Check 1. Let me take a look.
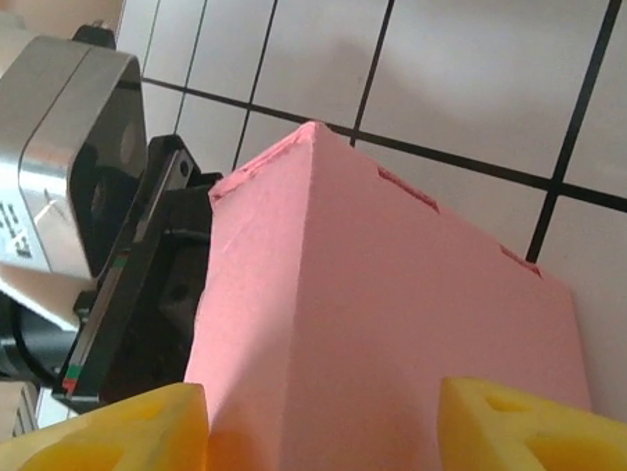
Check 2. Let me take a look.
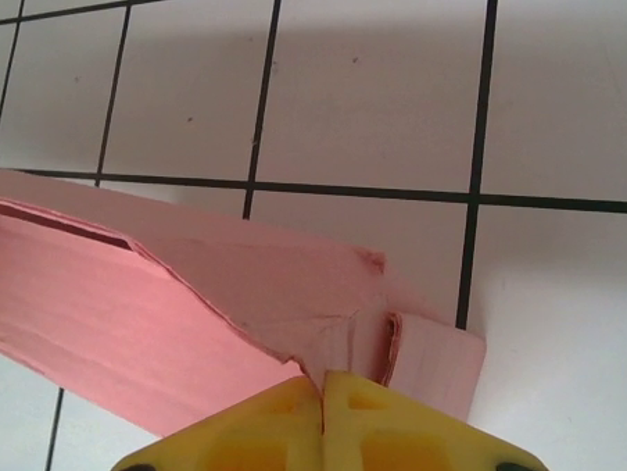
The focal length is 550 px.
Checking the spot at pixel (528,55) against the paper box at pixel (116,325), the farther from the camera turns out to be the spot at pixel (528,55).
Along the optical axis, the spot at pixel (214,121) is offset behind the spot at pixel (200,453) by 19.3 centimeters.
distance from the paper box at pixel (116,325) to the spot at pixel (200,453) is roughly 9.0 centimeters
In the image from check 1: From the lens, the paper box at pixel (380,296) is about 10.4 centimeters away.
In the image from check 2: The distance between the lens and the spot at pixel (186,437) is 7.3 centimeters.
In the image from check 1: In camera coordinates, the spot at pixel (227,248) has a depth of 11.8 centimeters.
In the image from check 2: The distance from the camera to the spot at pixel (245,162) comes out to 25.2 centimeters.
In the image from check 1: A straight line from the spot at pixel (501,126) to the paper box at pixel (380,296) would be 11.0 centimeters long.
